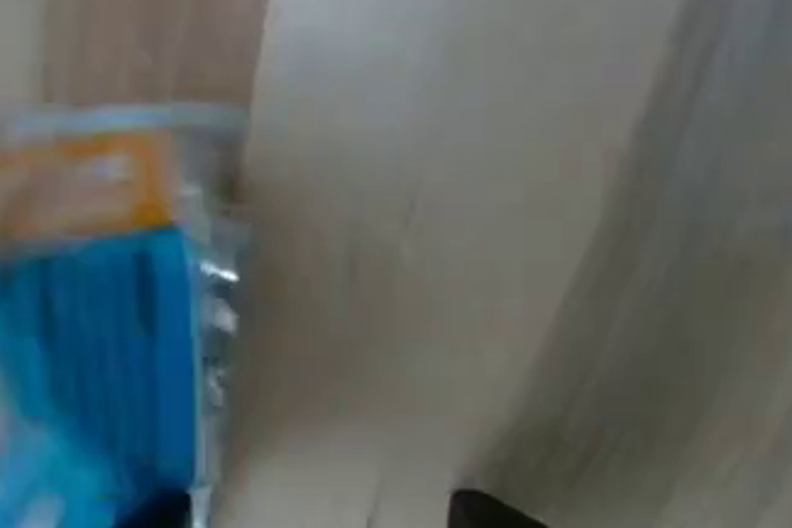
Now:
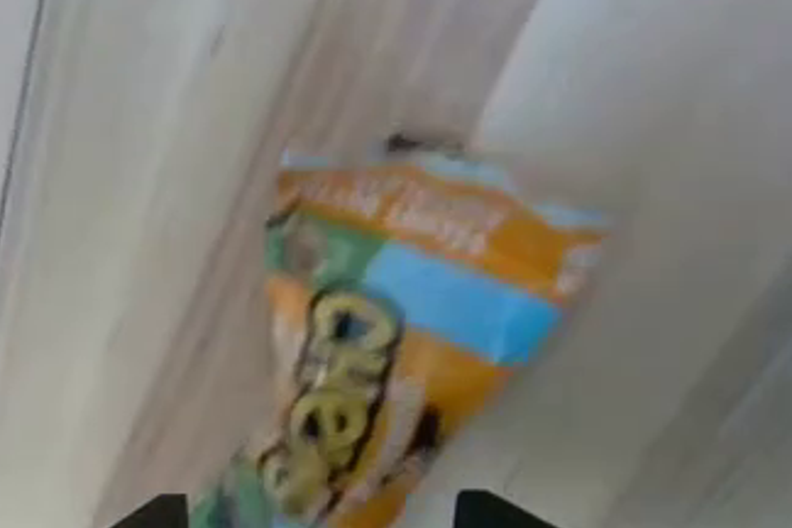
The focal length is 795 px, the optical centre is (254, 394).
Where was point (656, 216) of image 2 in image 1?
[454, 193]
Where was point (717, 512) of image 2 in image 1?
[595, 489]
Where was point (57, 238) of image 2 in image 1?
out of view
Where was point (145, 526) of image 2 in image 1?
on the gripper
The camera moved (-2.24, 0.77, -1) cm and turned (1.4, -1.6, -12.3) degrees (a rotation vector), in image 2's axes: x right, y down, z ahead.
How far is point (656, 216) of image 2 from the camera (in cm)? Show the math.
Same point in image 1: (454, 193)
Lens distortion: small
Without the rotation = (454, 193) rotated by (-1.4, 1.6, 12.3) degrees = (513, 261)
Shift in x = 513 - 656 = -143 px
Pixels from centre = 513 - 254 = 259 px
Depth = (focal length · move right - pixels from centre · move ahead) / shift = (795 · (-2.24) - 259 · (-1)) / (-143) = (-1780.8 - (-259)) / (-143) = -1521.8 / (-143) = 10.6 cm
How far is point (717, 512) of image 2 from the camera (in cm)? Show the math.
Same point in image 1: (595, 489)
Lens distortion: small
Without the rotation = (595, 489) rotated by (-1.4, 1.6, 12.3) degrees = (592, 584)
Shift in x = 592 - 717 = -125 px
Pixels from centre = 592 - 254 = 338 px
Depth = (focal length · move right - pixels from centre · move ahead) / shift = (795 · (-2.24) - 338 · (-1)) / (-125) = (-1780.8 - (-338)) / (-125) = -1442.8 / (-125) = 11.5 cm
